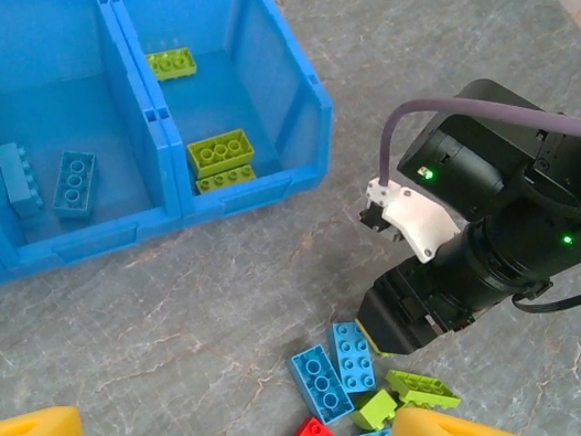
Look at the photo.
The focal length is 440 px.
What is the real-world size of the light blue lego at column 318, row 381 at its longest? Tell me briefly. close to 6.4 centimeters
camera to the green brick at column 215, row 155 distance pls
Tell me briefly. 45.3 centimeters or so.
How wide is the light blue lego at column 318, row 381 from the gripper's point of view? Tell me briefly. It measures about 3.6 centimeters.
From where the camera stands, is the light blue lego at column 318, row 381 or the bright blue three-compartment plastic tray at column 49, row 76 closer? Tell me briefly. Closer: the light blue lego
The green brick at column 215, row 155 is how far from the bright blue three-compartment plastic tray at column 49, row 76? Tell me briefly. That's roughly 20.4 centimeters.
